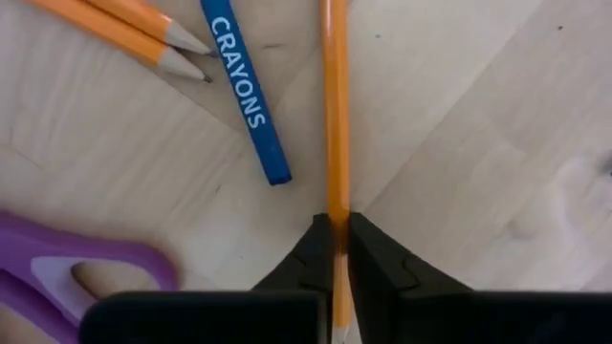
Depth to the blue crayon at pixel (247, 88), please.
8.7 cm
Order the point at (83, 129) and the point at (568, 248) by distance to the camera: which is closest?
the point at (83, 129)
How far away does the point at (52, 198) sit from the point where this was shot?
9.8 cm
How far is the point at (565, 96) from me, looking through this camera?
9.8 cm
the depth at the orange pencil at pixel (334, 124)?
9.3 cm
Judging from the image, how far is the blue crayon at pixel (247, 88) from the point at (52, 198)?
7.4 cm
